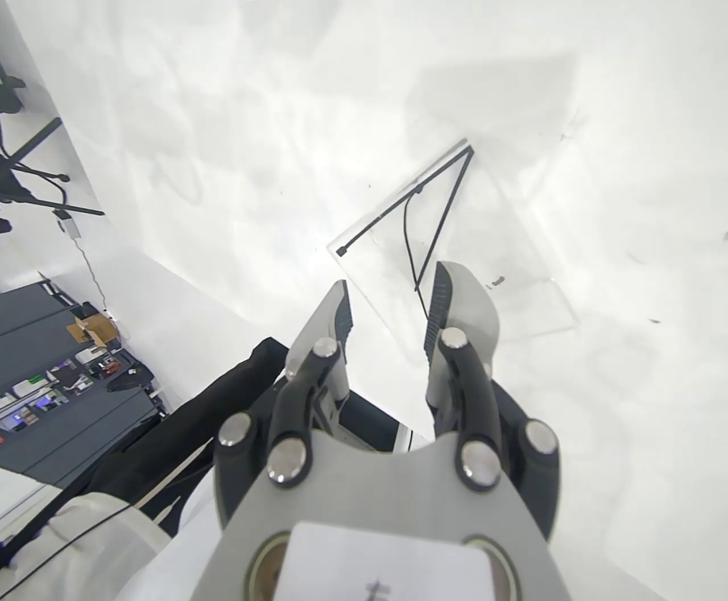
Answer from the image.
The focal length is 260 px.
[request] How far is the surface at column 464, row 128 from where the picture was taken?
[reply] 12.4 cm.
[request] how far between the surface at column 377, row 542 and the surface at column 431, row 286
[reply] 13.8 cm.
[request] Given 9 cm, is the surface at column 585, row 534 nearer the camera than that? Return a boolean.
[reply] False
